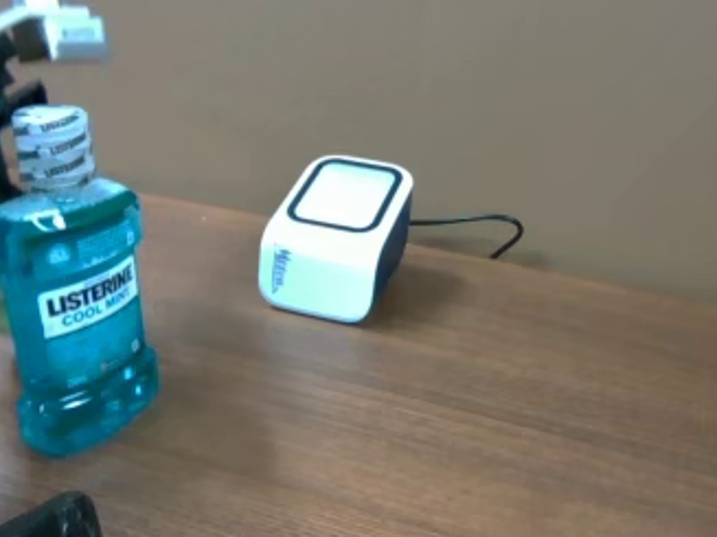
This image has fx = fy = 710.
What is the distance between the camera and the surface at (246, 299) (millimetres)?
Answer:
556 millimetres
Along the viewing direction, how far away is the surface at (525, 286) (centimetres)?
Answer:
59.5 centimetres
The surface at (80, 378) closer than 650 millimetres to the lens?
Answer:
Yes
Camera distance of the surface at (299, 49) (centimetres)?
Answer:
65.8 centimetres
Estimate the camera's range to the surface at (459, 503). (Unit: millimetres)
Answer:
362 millimetres
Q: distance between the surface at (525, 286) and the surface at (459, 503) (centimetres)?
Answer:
27.1 centimetres
